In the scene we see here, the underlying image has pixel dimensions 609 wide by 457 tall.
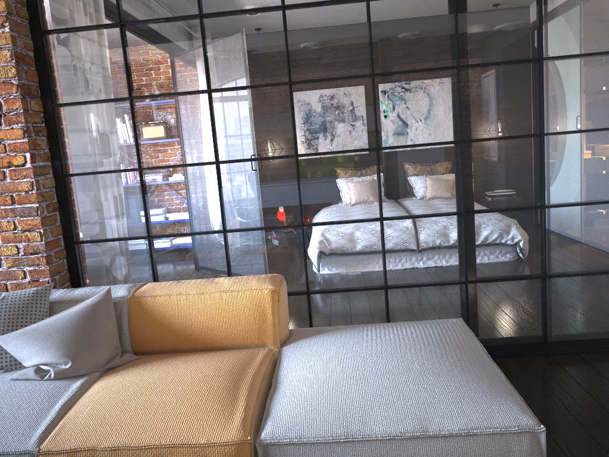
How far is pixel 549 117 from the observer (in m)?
2.69

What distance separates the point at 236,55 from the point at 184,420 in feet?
6.01

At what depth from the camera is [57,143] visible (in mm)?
2848

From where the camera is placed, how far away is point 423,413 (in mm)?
1676

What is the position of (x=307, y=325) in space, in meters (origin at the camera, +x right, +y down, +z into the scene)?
(0.01, 0.52, 2.94)

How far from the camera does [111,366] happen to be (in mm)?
2183

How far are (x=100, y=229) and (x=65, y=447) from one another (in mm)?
1476

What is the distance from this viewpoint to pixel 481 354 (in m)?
2.10

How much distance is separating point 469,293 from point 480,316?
144mm

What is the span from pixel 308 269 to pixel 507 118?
1298mm

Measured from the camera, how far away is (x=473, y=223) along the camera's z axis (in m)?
2.80

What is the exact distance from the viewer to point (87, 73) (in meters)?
2.78

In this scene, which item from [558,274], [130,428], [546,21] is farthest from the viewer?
[558,274]

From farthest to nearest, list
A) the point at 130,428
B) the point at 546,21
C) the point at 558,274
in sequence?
the point at 558,274 → the point at 546,21 → the point at 130,428

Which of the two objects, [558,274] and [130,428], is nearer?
[130,428]

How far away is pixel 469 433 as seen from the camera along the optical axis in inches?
62.6

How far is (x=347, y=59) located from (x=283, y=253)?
107cm

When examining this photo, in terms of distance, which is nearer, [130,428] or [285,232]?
[130,428]

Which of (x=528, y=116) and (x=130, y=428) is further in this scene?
(x=528, y=116)

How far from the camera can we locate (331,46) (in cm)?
270

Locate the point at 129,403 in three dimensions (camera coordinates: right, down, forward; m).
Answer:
(-0.61, 0.60, 1.84)

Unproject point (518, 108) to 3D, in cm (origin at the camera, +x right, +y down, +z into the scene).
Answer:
(109, -63, 269)

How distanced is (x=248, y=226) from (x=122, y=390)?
3.87ft
